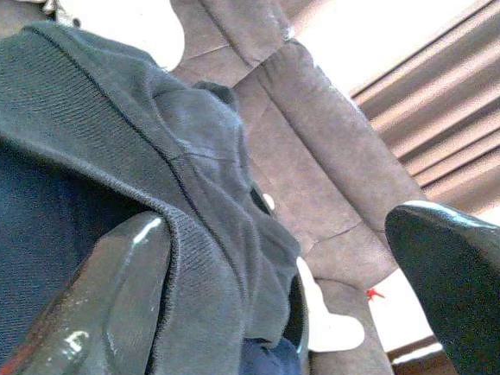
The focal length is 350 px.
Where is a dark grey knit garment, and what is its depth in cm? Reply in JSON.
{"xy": [84, 103], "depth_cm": 11.1}
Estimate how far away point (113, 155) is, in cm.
11.1
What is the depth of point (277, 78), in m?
1.052
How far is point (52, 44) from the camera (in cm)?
10.8
